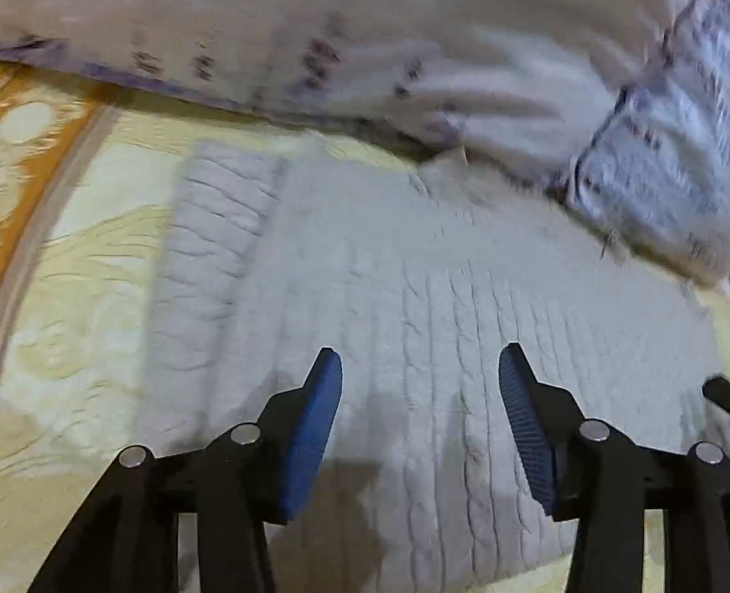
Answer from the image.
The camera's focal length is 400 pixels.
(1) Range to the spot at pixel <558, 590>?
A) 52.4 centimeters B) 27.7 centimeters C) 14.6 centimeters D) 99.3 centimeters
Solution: C) 14.6 centimeters
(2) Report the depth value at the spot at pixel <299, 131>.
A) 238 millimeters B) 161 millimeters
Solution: A) 238 millimeters
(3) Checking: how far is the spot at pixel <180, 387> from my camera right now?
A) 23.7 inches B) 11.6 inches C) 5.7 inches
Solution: C) 5.7 inches
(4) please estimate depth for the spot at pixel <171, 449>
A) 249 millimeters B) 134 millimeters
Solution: B) 134 millimeters
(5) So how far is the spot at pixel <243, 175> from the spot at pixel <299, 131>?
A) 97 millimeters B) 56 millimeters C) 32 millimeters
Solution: B) 56 millimeters
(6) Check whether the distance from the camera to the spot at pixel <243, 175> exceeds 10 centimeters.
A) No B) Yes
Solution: B) Yes
